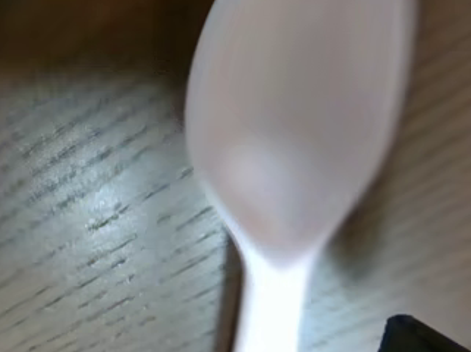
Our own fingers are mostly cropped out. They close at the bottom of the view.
### What is the lateral distance, with direction, from the gripper tips to the white spoon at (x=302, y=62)?
Right by 0.9 in.

### how far up or down should you move the gripper, in its own frame, to line up on the white spoon?
Up by 2.2 in.

